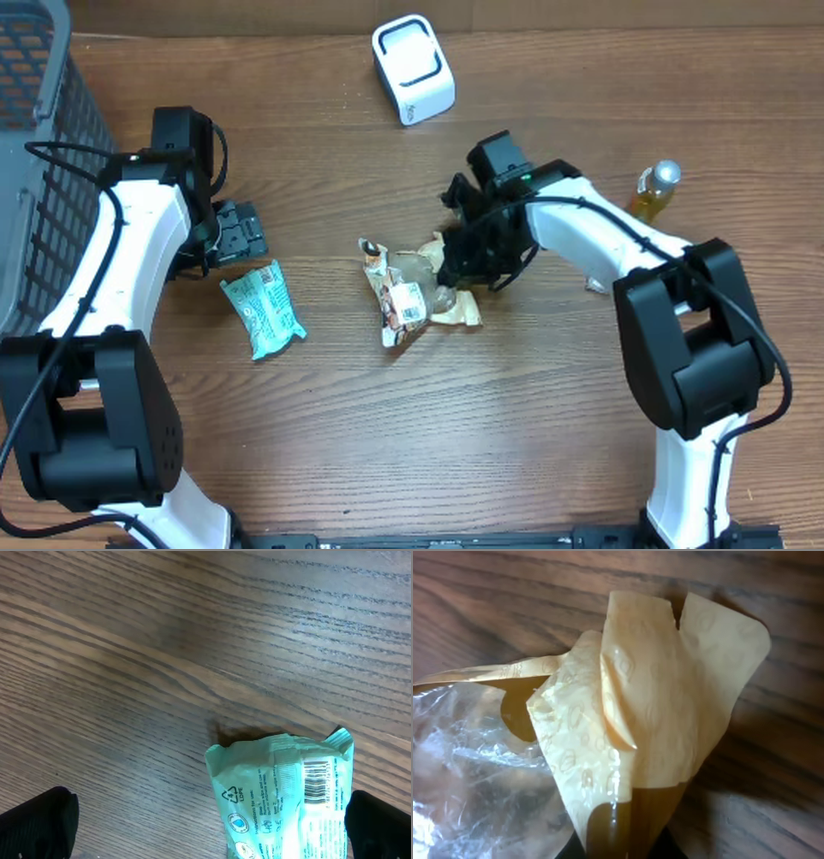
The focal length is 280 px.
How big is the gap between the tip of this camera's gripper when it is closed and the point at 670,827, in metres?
0.027

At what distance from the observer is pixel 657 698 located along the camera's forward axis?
72 millimetres

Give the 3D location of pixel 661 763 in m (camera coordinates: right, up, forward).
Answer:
(0.011, -0.015, 0.070)

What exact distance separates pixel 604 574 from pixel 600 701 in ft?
0.147

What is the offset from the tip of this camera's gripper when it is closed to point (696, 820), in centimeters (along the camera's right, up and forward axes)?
(2.5, -0.9, 0.7)

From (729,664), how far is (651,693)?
0.025 metres

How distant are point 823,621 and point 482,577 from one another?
0.126 meters

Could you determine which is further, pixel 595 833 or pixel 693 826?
pixel 693 826

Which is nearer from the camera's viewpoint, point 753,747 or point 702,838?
point 753,747

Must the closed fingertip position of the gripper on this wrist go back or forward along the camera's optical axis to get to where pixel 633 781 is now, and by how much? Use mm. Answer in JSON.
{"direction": "back", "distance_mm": 28}

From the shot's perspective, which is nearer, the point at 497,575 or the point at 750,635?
the point at 750,635

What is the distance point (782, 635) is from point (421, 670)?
7.58 inches

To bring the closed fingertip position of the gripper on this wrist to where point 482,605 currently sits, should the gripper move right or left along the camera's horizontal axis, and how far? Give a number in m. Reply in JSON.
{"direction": "left", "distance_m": 0.064}

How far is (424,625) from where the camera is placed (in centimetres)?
15.6

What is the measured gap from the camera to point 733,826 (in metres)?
0.095

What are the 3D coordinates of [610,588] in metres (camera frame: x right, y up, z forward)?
(-0.003, 0.038, 0.091)

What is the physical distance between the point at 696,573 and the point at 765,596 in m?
0.019

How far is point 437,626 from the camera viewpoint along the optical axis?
0.150m

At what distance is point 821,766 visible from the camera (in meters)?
0.074

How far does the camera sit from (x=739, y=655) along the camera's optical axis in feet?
0.247

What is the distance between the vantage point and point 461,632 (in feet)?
0.460

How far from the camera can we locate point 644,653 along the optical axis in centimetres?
7.3

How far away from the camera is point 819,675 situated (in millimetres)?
68

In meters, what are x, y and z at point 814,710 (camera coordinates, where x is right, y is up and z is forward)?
(0.052, -0.001, 0.071)
